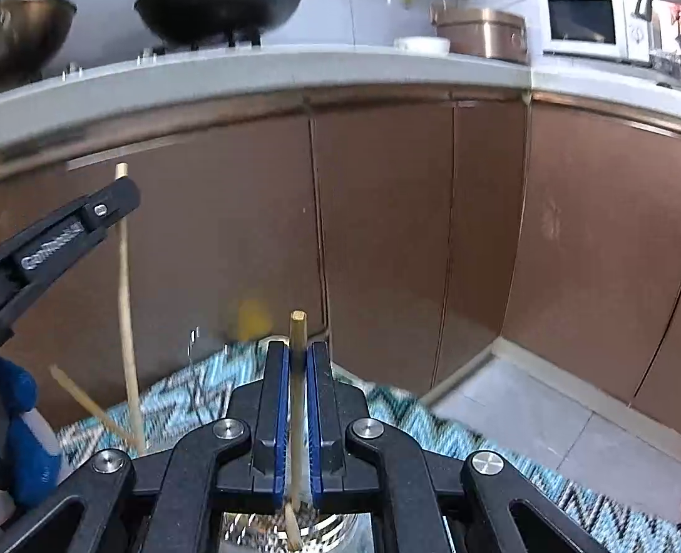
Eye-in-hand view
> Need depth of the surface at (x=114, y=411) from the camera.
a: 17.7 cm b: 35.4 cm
b
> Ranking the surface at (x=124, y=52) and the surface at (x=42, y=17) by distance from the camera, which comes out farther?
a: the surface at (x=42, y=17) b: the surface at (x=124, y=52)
b
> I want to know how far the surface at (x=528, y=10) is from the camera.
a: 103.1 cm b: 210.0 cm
a
